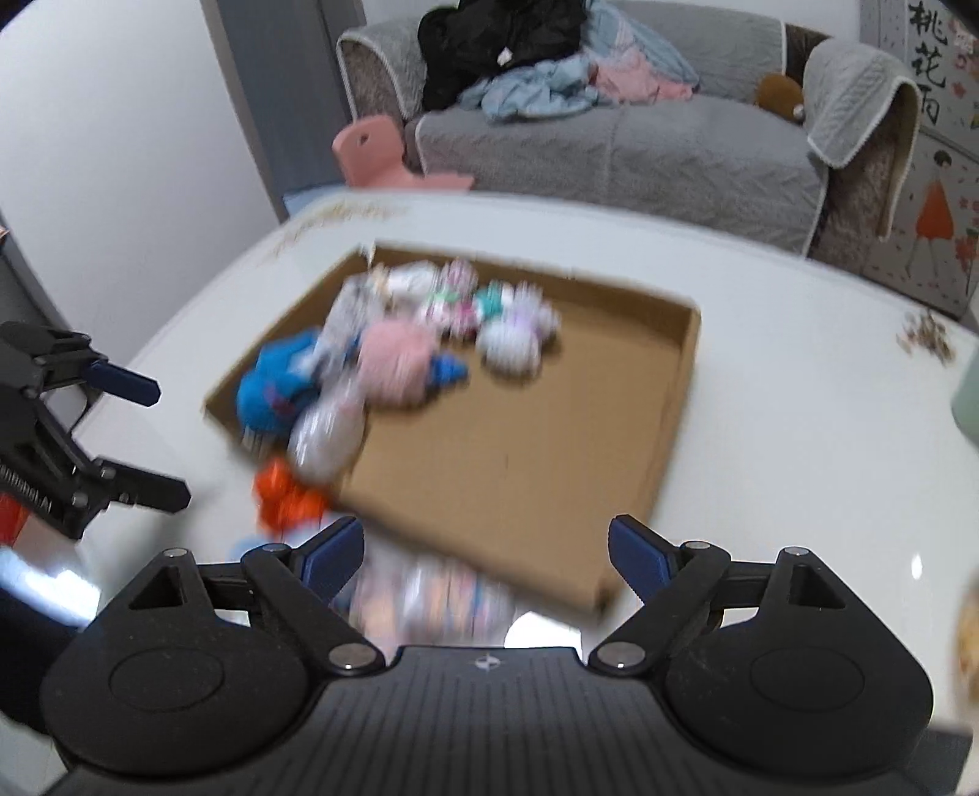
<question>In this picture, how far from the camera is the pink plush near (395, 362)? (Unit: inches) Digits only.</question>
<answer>12.0</answer>
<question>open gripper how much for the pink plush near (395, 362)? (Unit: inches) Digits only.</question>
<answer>2.0</answer>
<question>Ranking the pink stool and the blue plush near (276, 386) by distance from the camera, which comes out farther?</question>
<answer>pink stool</answer>
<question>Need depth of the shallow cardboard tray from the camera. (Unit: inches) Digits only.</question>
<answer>11.8</answer>
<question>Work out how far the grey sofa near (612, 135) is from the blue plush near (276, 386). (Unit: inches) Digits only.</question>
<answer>40.9</answer>
